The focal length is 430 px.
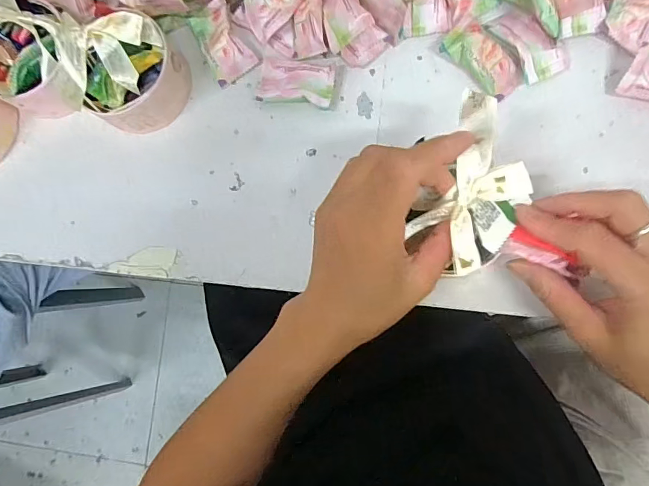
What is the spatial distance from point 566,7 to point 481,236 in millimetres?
191

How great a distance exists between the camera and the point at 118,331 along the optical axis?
3.818ft

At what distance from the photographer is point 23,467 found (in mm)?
1182

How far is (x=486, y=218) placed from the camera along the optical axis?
0.825 ft

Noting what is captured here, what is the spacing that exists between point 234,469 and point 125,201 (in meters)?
0.230

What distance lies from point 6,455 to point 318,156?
1.391 meters

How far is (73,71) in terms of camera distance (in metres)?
0.314

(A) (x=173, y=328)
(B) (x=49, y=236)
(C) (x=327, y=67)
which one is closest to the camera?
(C) (x=327, y=67)

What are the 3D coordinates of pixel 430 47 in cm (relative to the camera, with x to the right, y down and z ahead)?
(8.3, -15.4, 33.3)

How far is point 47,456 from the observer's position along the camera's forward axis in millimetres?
1182

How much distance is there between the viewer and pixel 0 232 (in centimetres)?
38.1

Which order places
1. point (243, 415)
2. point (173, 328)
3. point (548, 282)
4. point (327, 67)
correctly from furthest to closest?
1. point (173, 328)
2. point (327, 67)
3. point (243, 415)
4. point (548, 282)

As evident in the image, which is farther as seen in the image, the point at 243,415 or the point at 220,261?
the point at 220,261

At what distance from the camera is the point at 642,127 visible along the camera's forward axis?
0.303m

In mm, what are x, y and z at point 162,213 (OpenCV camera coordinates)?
(-133, -24, 356)

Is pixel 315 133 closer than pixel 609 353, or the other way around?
pixel 609 353

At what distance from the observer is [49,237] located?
369mm

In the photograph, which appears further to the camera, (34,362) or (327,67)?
(34,362)

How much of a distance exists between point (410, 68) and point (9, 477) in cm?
149.2

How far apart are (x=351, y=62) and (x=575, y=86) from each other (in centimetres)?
16.9

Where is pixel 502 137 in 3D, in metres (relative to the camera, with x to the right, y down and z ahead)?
(0.133, -0.079, 0.317)

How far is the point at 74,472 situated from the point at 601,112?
4.692 feet

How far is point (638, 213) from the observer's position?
22.6cm
